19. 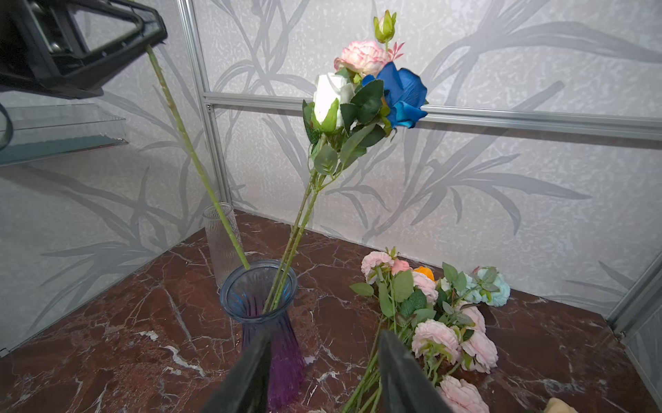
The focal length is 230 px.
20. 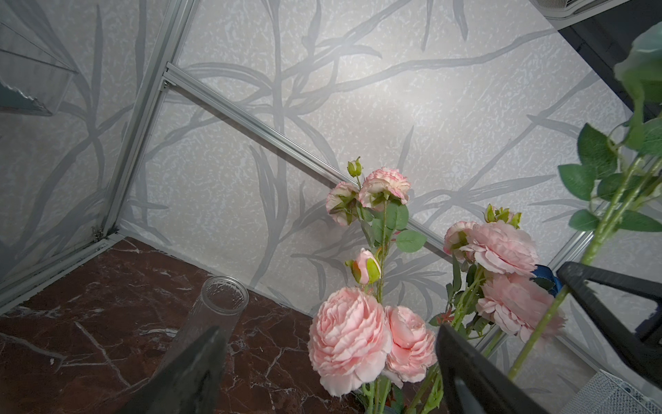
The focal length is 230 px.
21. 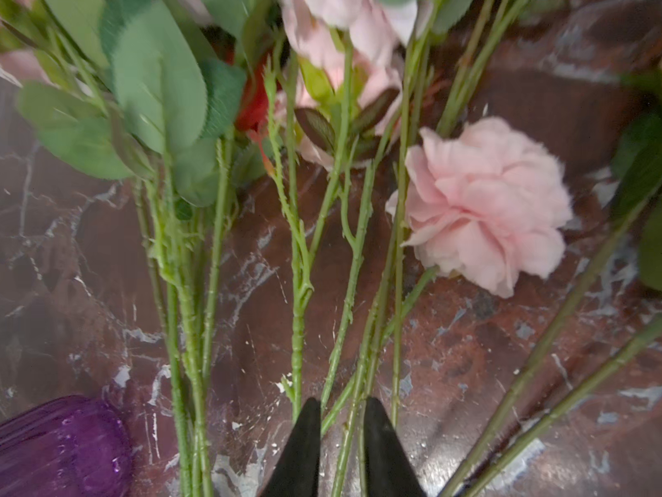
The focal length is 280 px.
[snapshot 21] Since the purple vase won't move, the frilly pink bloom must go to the left in the image to meet it.
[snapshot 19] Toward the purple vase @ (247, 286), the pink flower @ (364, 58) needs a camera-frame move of 15.8 cm left, 26.6 cm down and 8.2 cm forward.
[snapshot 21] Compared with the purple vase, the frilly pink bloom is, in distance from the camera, closer.
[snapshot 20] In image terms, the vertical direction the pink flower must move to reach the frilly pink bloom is up.
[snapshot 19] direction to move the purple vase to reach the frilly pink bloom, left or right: right
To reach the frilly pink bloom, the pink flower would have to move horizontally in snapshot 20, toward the right.
